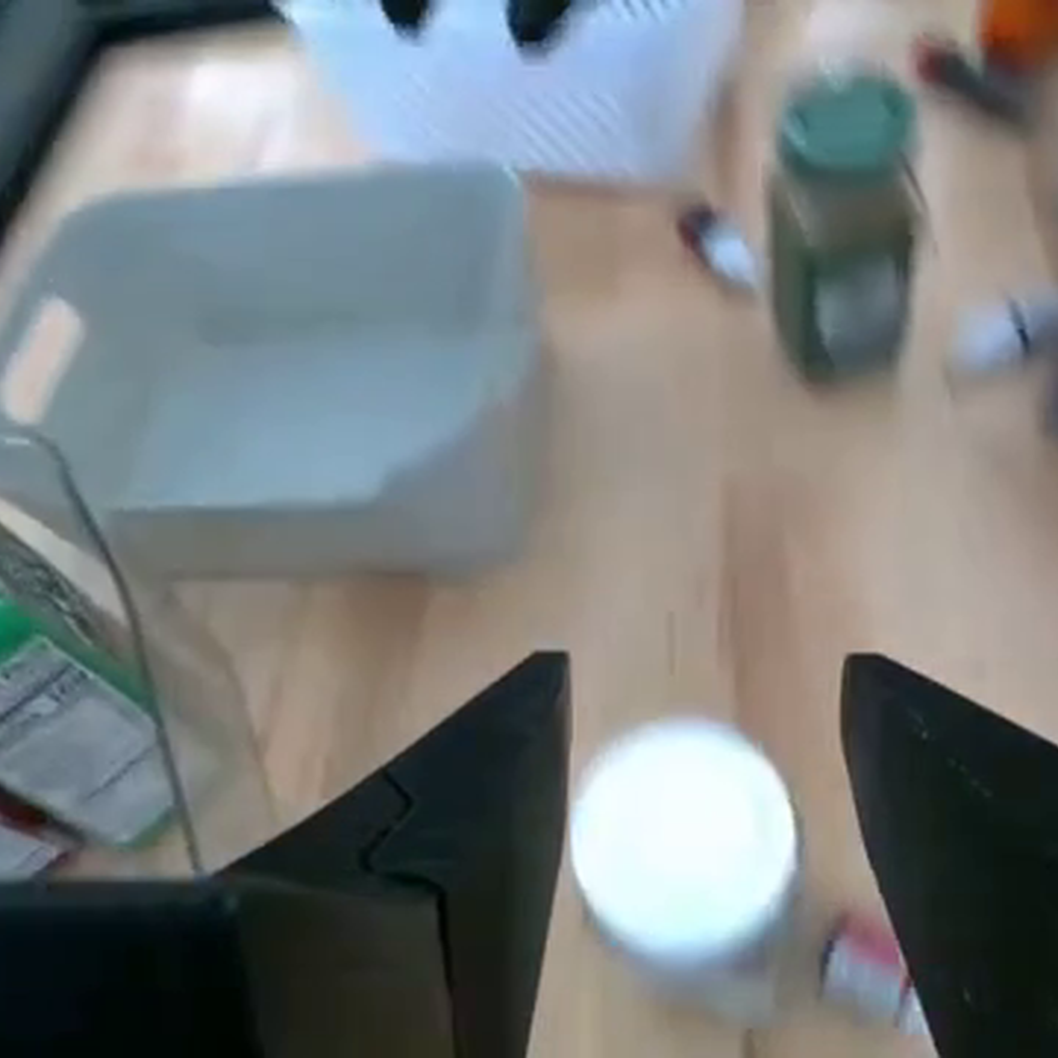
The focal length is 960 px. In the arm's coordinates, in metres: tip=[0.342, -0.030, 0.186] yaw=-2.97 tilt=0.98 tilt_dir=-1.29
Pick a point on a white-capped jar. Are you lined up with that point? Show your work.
White-capped jar: at (683, 841)
Where the gripper would land if lowered straight down: (755, 901)
Error right in the image ≈ -0.013 m
Error up in the image ≈ 0.011 m
Image right, in the arm's axes = (cos(yaw), sin(yaw)) = (cos(-2.97), sin(-2.97)) = (-0.985, -0.171)
Image up, in the arm's axes = (-sin(yaw), cos(yaw)) = (0.171, -0.985)
Move = error right * image right + error up * image up = -0.013 * (-0.985, -0.171) + 0.011 * (0.171, -0.985) = (0.015, -0.009) m
Target = tip + move = (0.342, -0.030) + (0.015, -0.009) = (0.357, -0.039) m
Distance to move = sqrt(0.015^2 + (-0.009)^2) = 0.017 m
Lined up (within 0.02 m)? 0.017 < 0.02, so yes
